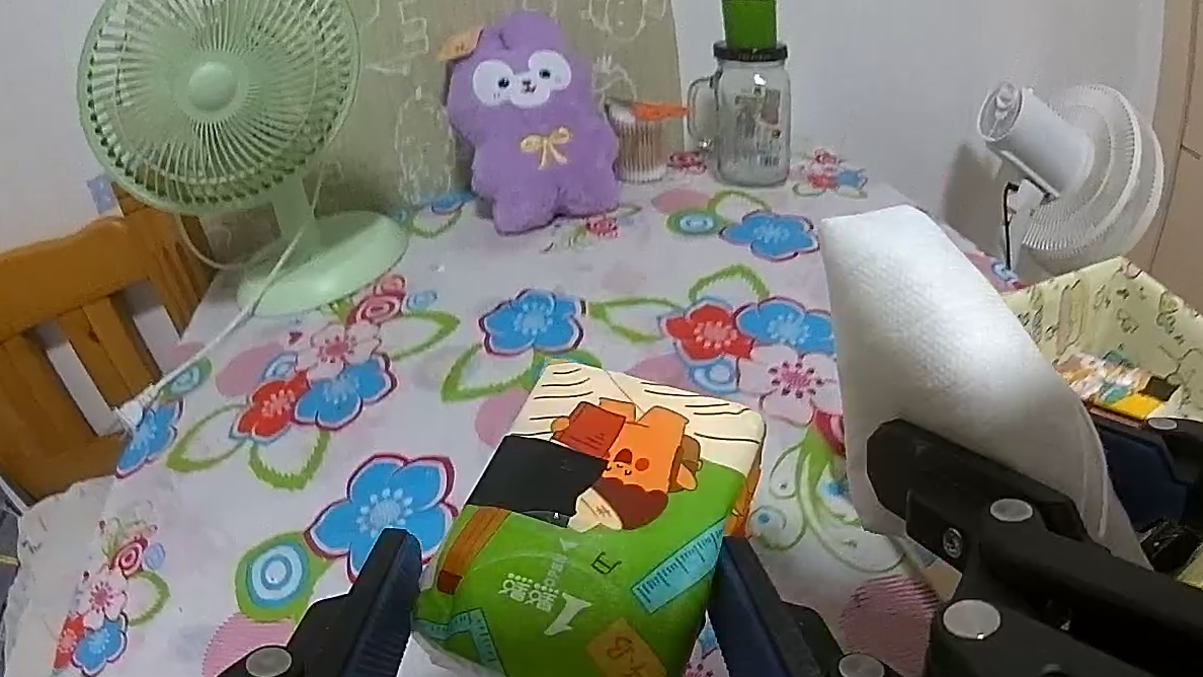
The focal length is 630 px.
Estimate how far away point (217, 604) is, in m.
0.277
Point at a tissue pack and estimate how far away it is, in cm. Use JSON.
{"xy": [605, 536], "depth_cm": 11.4}
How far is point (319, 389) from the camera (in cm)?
41.3
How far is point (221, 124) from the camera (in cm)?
36.1
